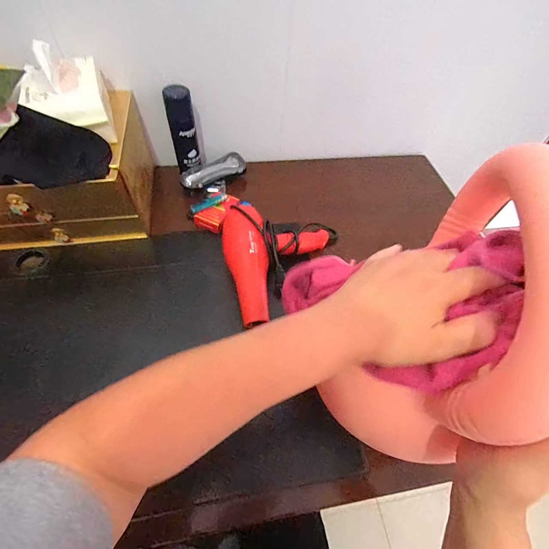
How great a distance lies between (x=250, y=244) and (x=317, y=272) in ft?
0.552

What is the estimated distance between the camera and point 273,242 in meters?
0.533

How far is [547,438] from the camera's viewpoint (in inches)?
6.74

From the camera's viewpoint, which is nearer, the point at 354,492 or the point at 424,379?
the point at 424,379

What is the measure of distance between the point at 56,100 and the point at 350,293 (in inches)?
19.64

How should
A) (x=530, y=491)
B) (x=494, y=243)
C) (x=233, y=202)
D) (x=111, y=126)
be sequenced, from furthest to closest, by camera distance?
(x=233, y=202)
(x=111, y=126)
(x=494, y=243)
(x=530, y=491)

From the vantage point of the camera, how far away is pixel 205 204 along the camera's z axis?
0.619 metres

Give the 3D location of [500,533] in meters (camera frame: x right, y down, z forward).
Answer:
(0.160, 0.183, 0.215)

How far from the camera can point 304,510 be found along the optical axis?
387mm

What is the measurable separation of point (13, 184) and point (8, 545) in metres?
0.451

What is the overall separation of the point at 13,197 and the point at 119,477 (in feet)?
1.417

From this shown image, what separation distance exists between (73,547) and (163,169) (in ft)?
2.581

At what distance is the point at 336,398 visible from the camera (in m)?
0.353

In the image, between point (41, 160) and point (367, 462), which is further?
point (41, 160)

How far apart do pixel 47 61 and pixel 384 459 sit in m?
0.713

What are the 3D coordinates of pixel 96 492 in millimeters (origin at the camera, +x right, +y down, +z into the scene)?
(-119, 145, 203)

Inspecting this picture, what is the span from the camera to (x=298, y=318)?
249 mm

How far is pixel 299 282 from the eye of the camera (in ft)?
1.238

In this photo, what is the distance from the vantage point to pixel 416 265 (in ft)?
0.837

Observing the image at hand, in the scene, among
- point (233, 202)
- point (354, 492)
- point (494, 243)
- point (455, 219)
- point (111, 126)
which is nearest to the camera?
point (494, 243)

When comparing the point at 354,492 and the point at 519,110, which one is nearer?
the point at 354,492

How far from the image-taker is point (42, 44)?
1.351 feet

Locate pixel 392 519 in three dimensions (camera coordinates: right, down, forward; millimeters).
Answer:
(357, 741, 918)
